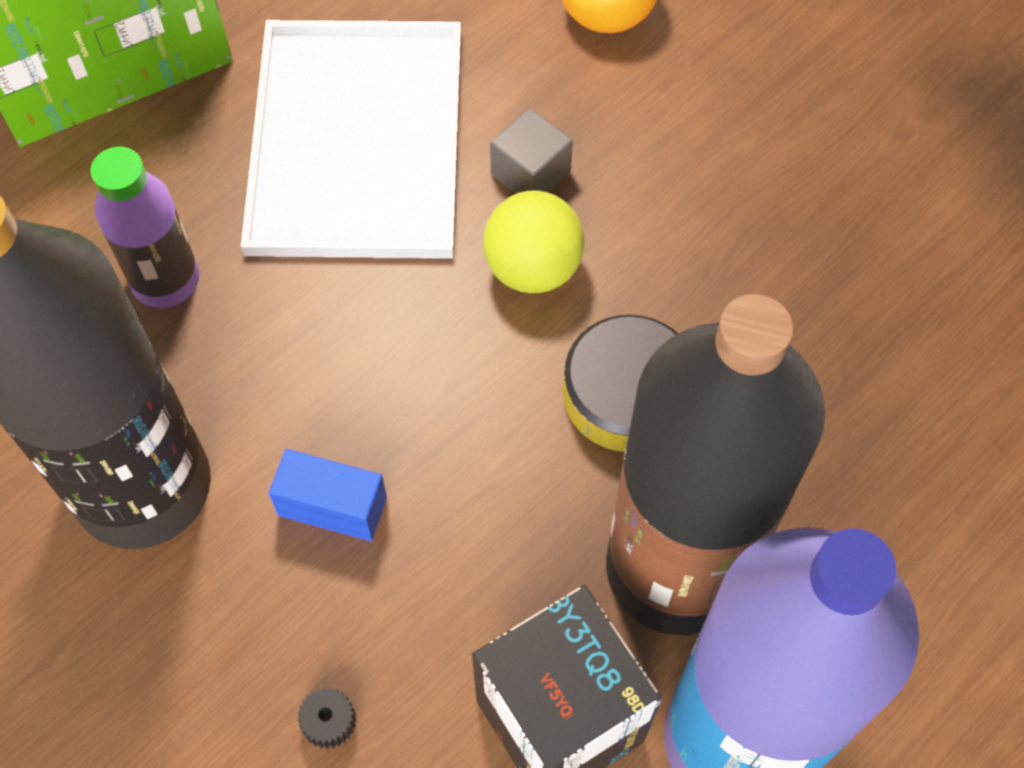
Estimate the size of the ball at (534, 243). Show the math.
Physical size ≈ 6.5 cm
Edge pixels: (534, 191), (534, 292)
Size in the image = 292 - 191 = 101 px
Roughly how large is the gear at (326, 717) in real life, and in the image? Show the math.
Physical size ≈ 3.4 cm
Edge pixels: (313, 691), (340, 745)
Size in the image = √((340 - 313)² + (745 - 691)²) = 60 px
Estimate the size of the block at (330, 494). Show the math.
Physical size ≈ 6.8 cm
Edge pixels: (273, 479), (382, 509)
Size in the image = √((382 - 273)² + (509 - 479)²) = 113 px
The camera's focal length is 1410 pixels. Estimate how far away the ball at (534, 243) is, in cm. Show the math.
Depth = focal length × physical size / size in the image = 1410 × 6.5 / 101 = 90.7 cm
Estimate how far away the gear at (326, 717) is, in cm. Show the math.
Depth = focal length × physical size / size in the image = 1410 × 3.4 / 60 = 79.9 cm
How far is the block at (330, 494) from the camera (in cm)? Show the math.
Depth = focal length × physical size / size in the image = 1410 × 6.8 / 113 = 84.8 cm
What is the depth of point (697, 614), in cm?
80.8
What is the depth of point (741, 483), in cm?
63.3
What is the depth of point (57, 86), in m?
0.968
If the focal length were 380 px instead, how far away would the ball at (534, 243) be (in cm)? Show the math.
Depth = focal length × physical size / size in the image = 380 × 6.5 / 101 = 24.5 cm
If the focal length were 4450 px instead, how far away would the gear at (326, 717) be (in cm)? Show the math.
Depth = focal length × physical size / size in the image = 4450 × 3.4 / 60 = 252.2 cm
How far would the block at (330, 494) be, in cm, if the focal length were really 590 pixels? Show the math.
Depth = focal length × physical size / size in the image = 590 × 6.8 / 113 = 35.5 cm
